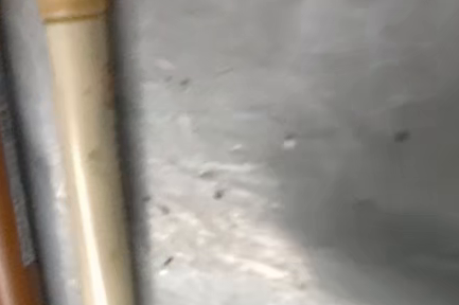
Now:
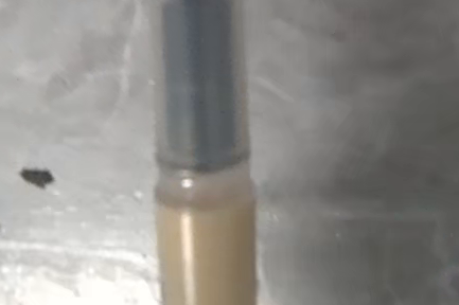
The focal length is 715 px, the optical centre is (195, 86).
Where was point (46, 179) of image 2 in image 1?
out of view
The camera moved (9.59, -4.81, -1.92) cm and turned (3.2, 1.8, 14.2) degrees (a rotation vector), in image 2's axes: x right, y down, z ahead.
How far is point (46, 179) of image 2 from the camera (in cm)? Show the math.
In image 1: out of view, so can't triangulate
Estimated depth ≈ 13.6 cm
